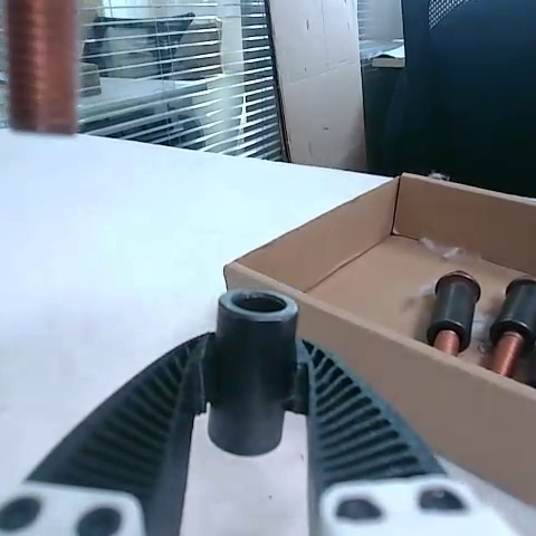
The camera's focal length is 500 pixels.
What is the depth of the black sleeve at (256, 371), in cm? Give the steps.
Actual span ≈ 4.2 cm
Opposite edges: (256, 290), (256, 456)
Span in pixels = 456 - 290 = 166 px
Distance = focal length * actual span / span in pixels = 500 * 4.2 / 166 = 12.7 cm
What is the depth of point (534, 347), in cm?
21.6
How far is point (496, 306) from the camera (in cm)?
25.4
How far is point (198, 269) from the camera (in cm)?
29.7
